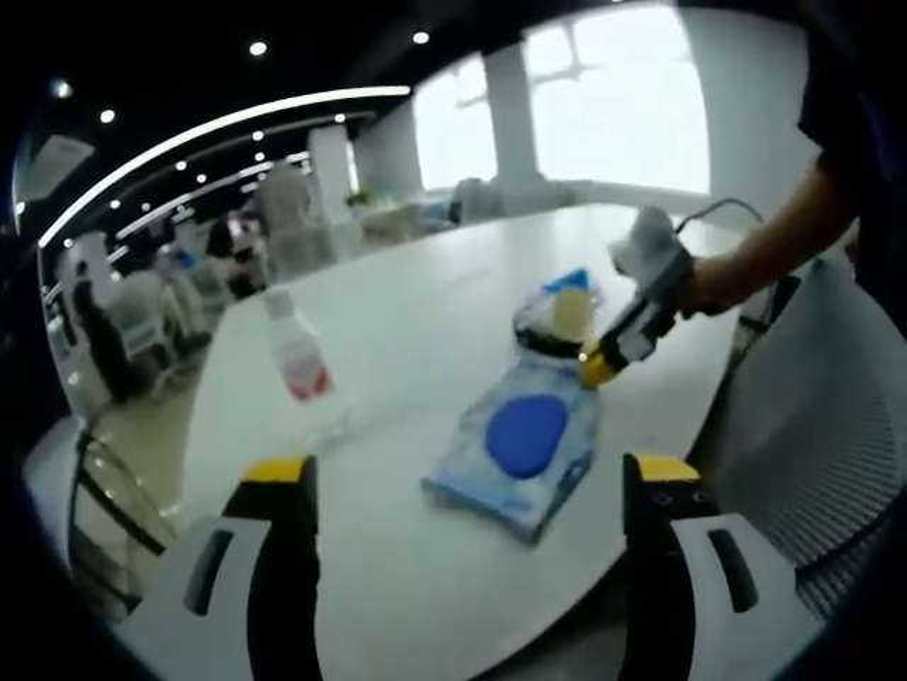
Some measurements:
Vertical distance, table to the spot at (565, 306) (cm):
7
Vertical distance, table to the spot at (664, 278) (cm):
14
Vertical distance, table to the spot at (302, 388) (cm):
8
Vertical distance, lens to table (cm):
24
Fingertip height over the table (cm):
13
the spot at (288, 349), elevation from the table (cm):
12
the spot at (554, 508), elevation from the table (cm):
0
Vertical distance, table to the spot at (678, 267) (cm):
16
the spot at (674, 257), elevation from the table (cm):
17
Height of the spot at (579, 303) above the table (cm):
7
